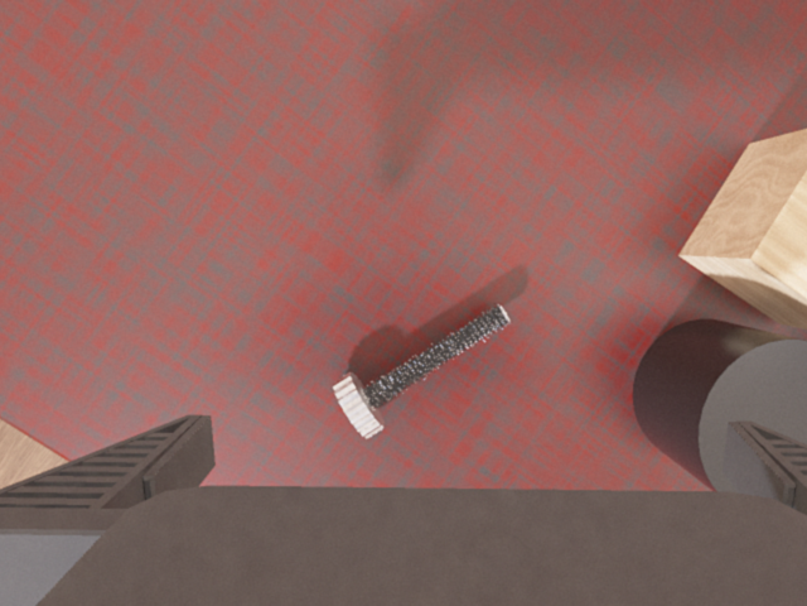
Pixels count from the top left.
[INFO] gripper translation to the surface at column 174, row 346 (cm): left: 9; up: 0; forward: 6
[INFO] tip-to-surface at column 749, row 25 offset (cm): right: 9; up: 9; forward: 10
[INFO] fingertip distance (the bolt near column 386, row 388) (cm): 6
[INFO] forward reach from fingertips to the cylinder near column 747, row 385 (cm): 4
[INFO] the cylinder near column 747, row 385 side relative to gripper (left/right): right
